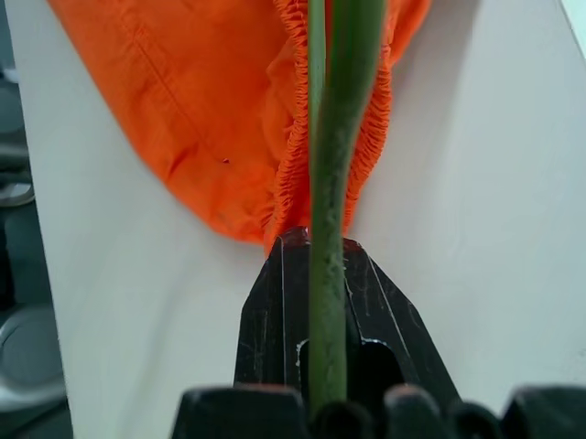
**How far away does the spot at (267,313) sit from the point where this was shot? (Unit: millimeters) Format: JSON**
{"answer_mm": 64}

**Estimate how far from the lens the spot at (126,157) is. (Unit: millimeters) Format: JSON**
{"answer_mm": 220}

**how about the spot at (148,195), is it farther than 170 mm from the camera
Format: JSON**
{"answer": true}

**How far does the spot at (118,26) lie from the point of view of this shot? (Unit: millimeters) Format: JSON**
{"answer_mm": 211}

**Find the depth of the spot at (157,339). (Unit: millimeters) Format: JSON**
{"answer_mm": 214}

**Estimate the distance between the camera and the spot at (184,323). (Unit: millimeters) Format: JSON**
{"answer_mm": 215}

